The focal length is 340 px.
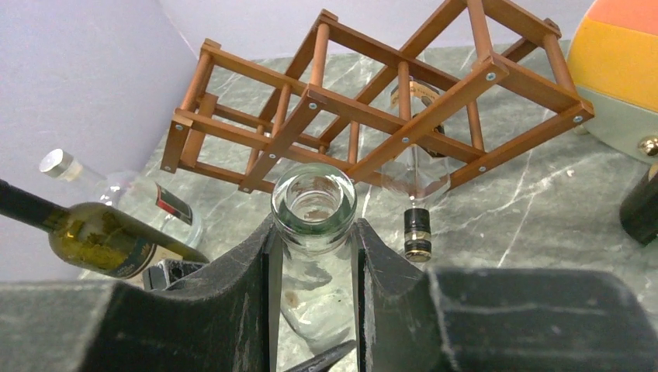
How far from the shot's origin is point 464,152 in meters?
0.372

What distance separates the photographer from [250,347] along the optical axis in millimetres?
86

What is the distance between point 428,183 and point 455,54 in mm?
333

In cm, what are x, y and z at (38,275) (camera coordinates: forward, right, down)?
(58.0, -51.7, 15.9)

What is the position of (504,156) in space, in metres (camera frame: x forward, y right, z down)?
(0.358, 0.181, -0.030)

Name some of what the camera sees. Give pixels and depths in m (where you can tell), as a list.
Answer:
- clear wine bottle [314,203]
- wine rack [310,97]: 0.309 m

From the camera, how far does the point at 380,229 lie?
1.560 feet

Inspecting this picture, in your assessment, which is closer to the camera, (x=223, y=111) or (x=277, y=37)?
(x=223, y=111)

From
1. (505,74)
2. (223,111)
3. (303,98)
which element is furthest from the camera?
(223,111)

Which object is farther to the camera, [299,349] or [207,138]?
[207,138]

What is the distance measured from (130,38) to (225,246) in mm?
499

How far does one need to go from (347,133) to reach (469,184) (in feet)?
0.720

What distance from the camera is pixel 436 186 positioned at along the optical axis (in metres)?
0.389

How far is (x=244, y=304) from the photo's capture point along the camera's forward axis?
8.0 cm

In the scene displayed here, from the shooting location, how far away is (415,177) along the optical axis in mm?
382

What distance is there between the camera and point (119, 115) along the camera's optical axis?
0.685m

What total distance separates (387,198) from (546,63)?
0.335 meters

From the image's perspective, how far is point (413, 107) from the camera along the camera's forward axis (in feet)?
1.378
